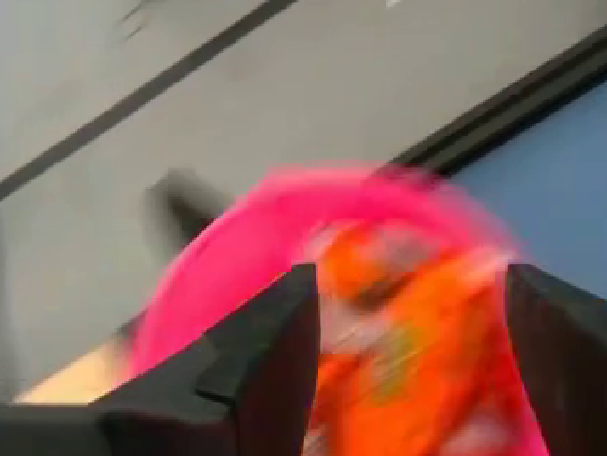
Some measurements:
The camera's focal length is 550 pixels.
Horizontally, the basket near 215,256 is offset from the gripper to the left.
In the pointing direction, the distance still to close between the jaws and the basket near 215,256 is 9.2cm.
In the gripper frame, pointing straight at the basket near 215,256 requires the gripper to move down.
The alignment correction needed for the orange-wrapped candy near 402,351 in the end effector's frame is 0.2cm to the right and 4.8cm down.
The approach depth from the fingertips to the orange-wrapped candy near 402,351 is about 5.1cm.
